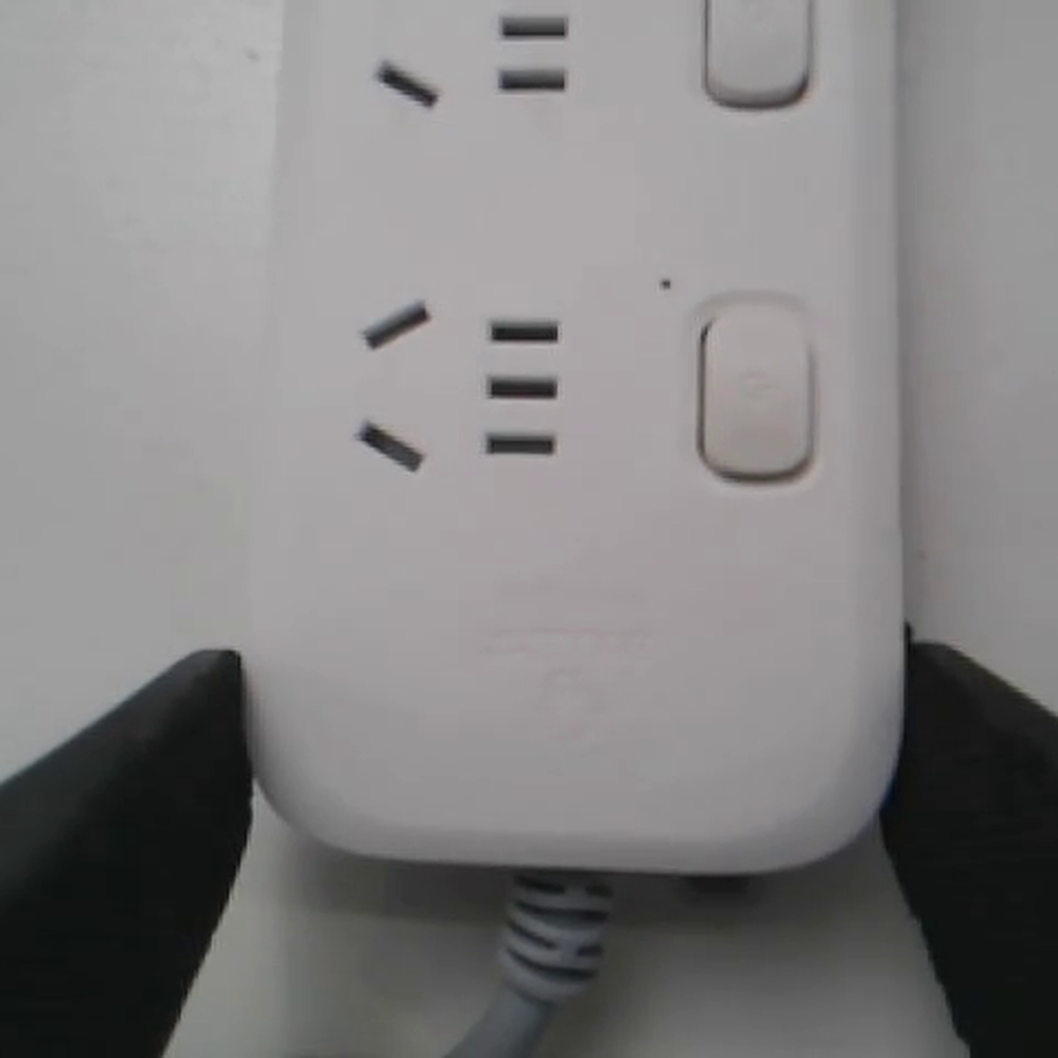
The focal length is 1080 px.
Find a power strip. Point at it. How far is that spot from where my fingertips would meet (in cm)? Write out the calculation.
Where the fingertips would meet: pixel (574, 769), depth ≈ 12.0 cm
Power strip: pixel (565, 554), depth ≈ 11.2 cm
Forward = object depth - fingertip depth = 11.2 - 12.0 = -0.8 cm
Right of the fingertips ≈ -0.1 cm
Down from the fingertips ≈ -2.4 cm
Straight-line distance = sqrt(forward^2 + right^2 + down^2) = sqrt((-0.8)^2 + (-0.1)^2 + (-2.4)^2) = 2.5 cm
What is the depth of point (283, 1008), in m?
0.14
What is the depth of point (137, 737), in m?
0.10
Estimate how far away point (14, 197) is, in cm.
15.4
